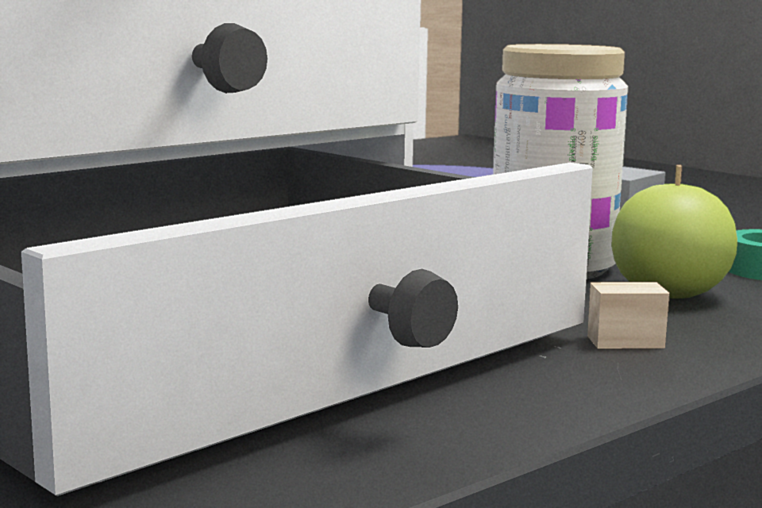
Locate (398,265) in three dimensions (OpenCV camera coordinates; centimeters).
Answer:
(0.6, 0.4, 40.4)

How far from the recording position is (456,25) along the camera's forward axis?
2851 mm

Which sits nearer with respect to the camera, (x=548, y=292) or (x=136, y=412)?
(x=136, y=412)

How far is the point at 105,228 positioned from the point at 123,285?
0.224m

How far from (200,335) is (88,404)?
0.137 ft

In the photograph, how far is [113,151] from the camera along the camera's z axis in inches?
17.04

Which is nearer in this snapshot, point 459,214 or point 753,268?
point 459,214

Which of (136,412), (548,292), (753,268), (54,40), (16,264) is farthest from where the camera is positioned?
(753,268)

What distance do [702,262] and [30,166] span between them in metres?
0.316

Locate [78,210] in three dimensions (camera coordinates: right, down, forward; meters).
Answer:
(-0.143, -0.021, 0.526)

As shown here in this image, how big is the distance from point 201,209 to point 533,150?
0.578ft

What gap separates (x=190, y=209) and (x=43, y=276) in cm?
26.8

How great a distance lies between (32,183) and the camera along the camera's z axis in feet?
1.663

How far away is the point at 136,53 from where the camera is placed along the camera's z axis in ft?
1.418

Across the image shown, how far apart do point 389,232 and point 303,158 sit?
0.213 meters

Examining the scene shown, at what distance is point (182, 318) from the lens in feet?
1.116

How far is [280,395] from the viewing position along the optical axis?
37.4 cm

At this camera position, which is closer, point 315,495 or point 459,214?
point 315,495

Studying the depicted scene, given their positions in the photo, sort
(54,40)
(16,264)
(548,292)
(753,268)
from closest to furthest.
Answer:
1. (54,40)
2. (548,292)
3. (16,264)
4. (753,268)

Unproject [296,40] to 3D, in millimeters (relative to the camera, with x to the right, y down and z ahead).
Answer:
(-37, -94, 487)

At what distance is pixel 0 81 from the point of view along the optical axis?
395 mm

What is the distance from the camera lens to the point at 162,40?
43.9 centimetres

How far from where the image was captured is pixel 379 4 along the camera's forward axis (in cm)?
51.8
